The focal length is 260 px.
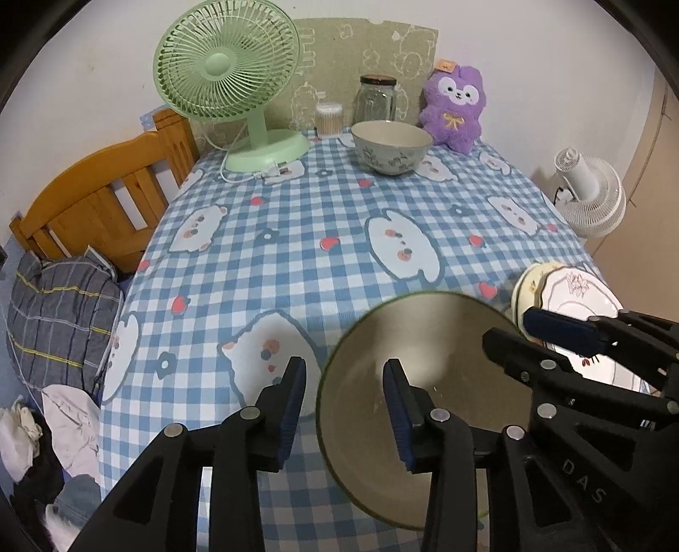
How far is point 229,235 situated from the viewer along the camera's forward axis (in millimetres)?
302

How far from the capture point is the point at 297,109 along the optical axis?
18.18 inches

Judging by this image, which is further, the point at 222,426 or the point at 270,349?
the point at 270,349

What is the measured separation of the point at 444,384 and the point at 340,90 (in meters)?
0.580

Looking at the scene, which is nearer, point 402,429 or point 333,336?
point 402,429

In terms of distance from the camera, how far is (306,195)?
1.137 feet

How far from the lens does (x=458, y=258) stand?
0.916 ft

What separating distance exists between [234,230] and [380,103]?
14.33 inches

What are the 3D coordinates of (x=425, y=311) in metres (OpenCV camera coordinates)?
(0.047, 0.008, 0.143)

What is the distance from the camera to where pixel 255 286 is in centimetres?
25.6

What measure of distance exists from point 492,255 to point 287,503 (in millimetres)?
334

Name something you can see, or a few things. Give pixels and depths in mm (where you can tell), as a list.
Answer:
- floral bowl (391, 147): 303 mm
- checked tablecloth (297, 238): 296 mm
- glass jar (377, 99)
- green-rimmed bowl (429, 370): 155 mm

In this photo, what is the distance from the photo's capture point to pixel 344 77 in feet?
1.341

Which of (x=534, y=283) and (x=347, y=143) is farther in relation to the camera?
(x=347, y=143)

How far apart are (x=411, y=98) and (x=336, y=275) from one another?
1.654 ft

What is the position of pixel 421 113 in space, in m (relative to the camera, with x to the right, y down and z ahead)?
(0.172, -0.399, 0.448)

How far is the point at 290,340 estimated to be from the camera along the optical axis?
0.734ft

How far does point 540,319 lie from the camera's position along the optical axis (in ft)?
0.392
